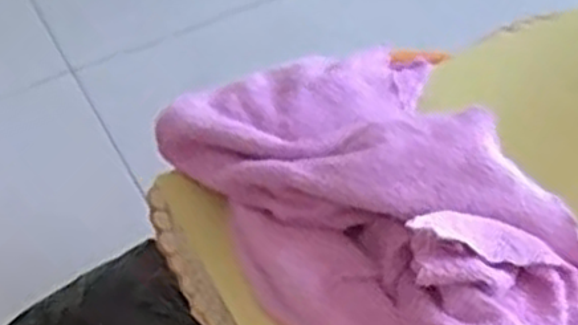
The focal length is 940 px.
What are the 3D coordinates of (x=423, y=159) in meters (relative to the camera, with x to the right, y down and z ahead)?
(0.058, -0.001, 0.403)

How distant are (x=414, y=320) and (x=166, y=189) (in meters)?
0.16

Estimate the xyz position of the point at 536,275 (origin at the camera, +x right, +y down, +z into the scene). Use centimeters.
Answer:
(10.4, 4.7, 38.9)

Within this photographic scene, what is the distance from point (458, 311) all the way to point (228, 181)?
0.12m

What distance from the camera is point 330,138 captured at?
42.9 centimetres

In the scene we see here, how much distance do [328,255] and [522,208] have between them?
8.8cm

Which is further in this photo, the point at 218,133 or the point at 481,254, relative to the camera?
the point at 218,133

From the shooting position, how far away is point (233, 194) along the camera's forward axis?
0.43 metres

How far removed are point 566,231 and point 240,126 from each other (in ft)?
0.53

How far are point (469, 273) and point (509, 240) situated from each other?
0.03m

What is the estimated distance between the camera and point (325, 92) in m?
0.48

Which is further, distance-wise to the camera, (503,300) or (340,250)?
(340,250)

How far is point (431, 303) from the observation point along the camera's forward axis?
382 mm

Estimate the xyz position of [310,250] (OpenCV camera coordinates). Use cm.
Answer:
(1.0, 3.9, 42.0)

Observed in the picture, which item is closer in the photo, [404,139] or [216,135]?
[404,139]

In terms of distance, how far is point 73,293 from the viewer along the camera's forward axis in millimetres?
825

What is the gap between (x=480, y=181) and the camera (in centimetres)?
39.8

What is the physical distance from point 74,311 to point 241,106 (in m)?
0.40

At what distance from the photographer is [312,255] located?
418 mm

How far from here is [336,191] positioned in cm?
40.3

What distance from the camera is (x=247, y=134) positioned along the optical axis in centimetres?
45.0
